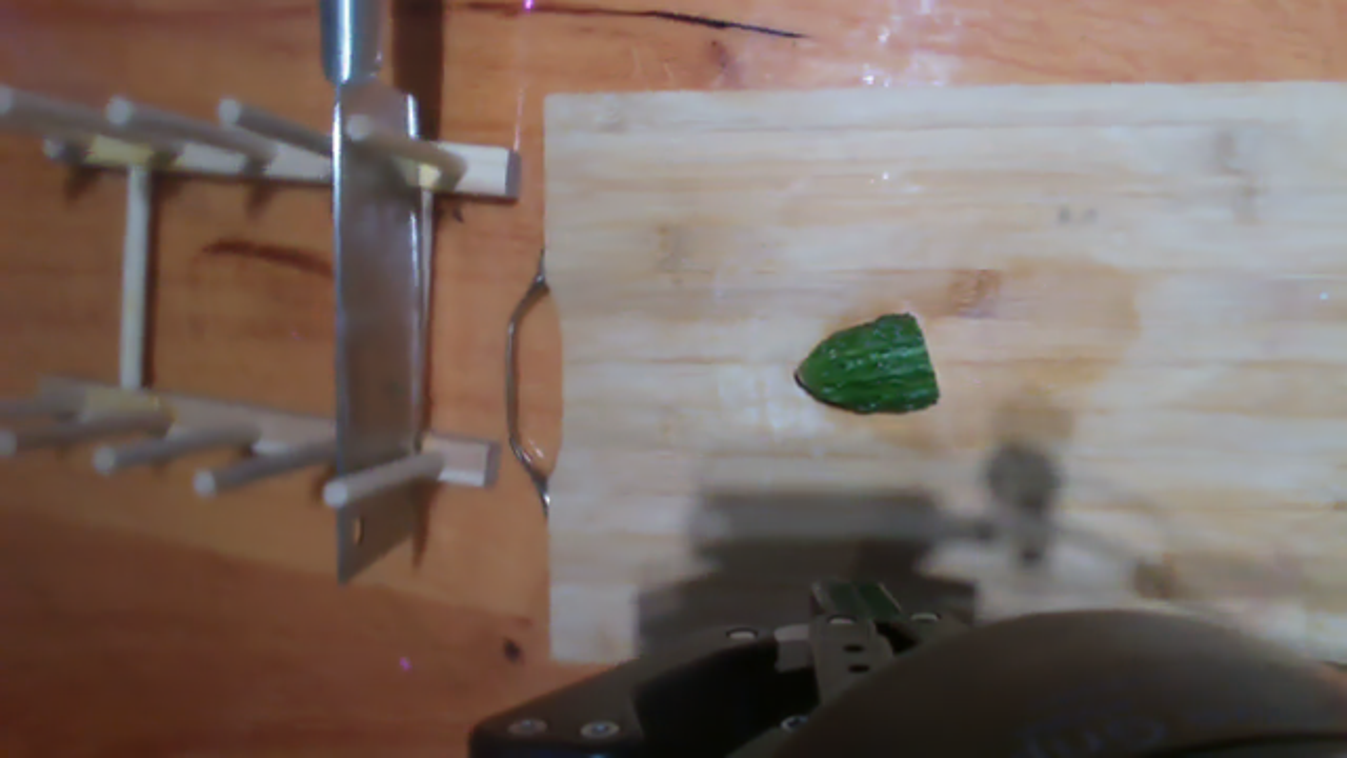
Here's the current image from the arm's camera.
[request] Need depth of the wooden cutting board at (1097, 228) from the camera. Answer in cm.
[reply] approximately 37.8 cm
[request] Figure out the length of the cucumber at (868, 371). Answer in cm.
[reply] approximately 4.9 cm
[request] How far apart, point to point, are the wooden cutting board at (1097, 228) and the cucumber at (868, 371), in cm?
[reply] approximately 11.1 cm
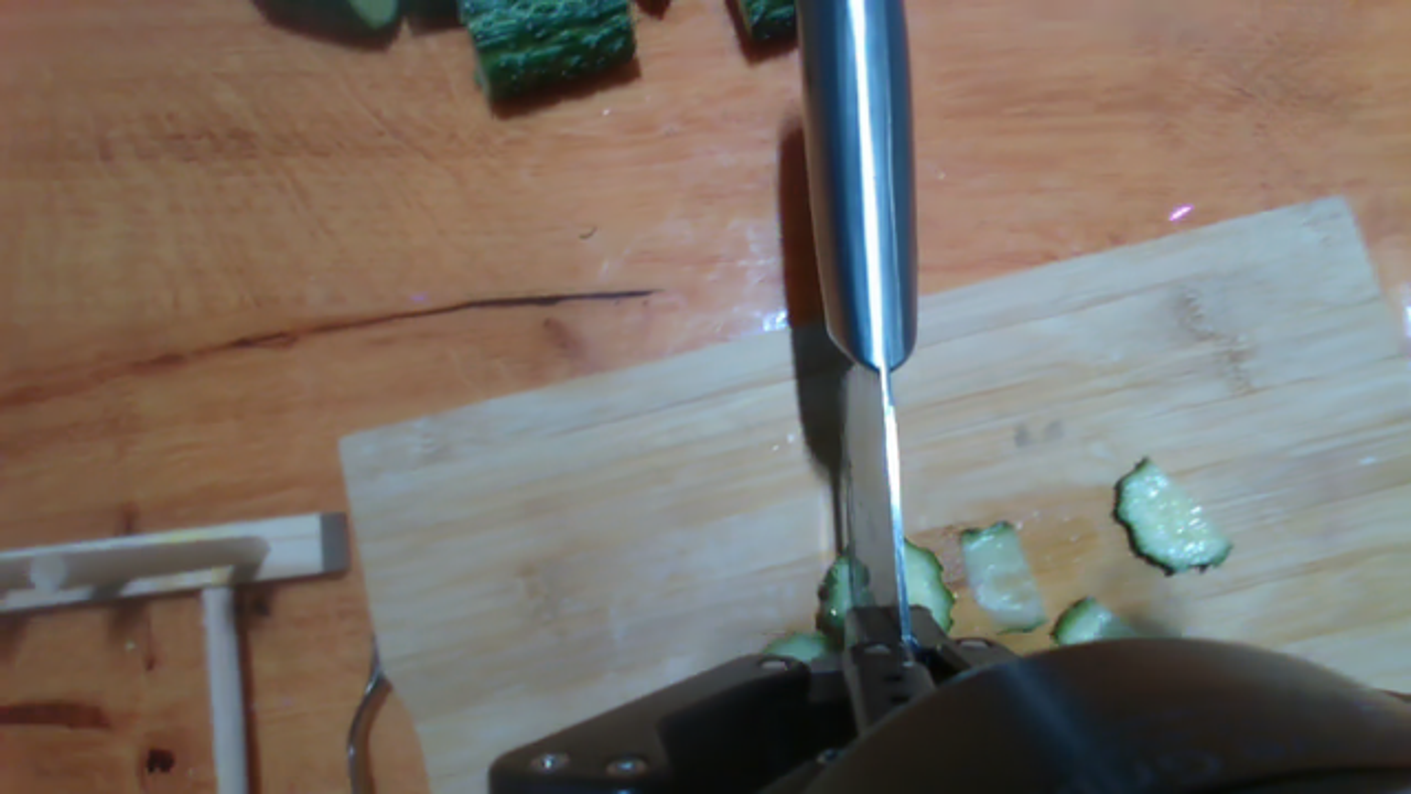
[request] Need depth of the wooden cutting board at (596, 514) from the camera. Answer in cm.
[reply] approximately 31.4 cm
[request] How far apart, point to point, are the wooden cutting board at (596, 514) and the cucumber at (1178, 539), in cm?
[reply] approximately 17.7 cm
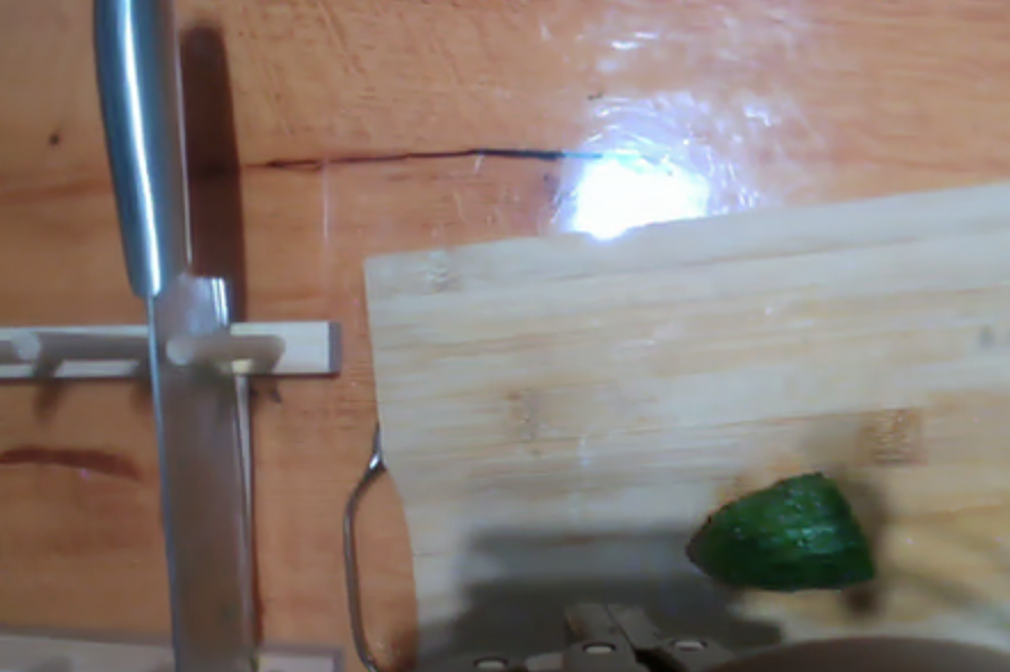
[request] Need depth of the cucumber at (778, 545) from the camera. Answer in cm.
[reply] approximately 33.1 cm
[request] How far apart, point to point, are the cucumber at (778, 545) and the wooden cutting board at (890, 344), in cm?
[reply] approximately 8.4 cm
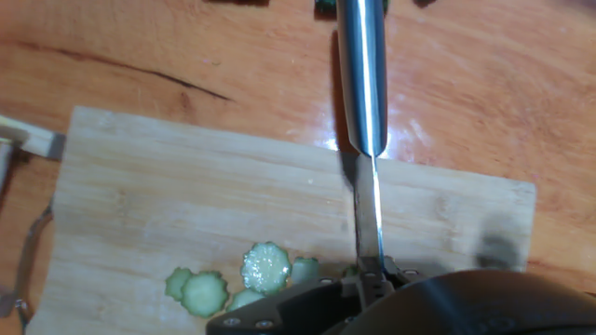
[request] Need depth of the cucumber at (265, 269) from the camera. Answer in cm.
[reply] approximately 28.7 cm
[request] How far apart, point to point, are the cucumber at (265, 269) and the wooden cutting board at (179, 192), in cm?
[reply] approximately 8.3 cm
